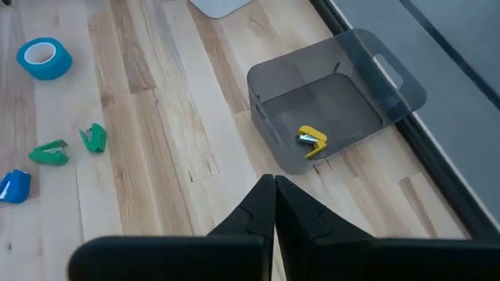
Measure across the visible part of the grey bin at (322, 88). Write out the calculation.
Physical size ≈ 15.3 cm
Opposite edges: (306, 47), (358, 140)
Size in pixels = √((358 − 306)² + (140 − 47)²) = 107 px
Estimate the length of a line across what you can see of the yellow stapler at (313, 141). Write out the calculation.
Physical size ≈ 3.9 cm
Opposite edges: (307, 125), (318, 152)
Size in pixels = √((318 − 307)² + (152 − 125)²) = 29 px
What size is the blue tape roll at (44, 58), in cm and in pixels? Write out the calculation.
Physical size ≈ 6.1 cm
Opposite edges: (30, 72), (60, 43)
Size in pixels = √((60 − 30)² + (72 − 43)²) = 42 px
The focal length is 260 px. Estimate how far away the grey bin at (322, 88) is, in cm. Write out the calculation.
Distance = focal length × physical size ÷ size in pixels = 260 × 15.3 ÷ 107 = 37.2 cm
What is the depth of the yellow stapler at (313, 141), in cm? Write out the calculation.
Distance = focal length × physical size ÷ size in pixels = 260 × 3.9 ÷ 29 = 35.0 cm
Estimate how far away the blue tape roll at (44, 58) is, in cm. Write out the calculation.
Distance = focal length × physical size ÷ size in pixels = 260 × 6.1 ÷ 42 = 37.8 cm
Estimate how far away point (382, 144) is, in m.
0.370
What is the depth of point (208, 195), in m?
0.326
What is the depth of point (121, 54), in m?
0.413
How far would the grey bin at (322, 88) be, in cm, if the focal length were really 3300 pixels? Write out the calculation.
Distance = focal length × physical size ÷ size in pixels = 3300 × 15.3 ÷ 107 = 471.9 cm
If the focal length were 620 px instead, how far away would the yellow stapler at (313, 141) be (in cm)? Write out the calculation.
Distance = focal length × physical size ÷ size in pixels = 620 × 3.9 ÷ 29 = 83.4 cm
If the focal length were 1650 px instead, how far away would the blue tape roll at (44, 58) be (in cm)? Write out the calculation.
Distance = focal length × physical size ÷ size in pixels = 1650 × 6.1 ÷ 42 = 239.6 cm
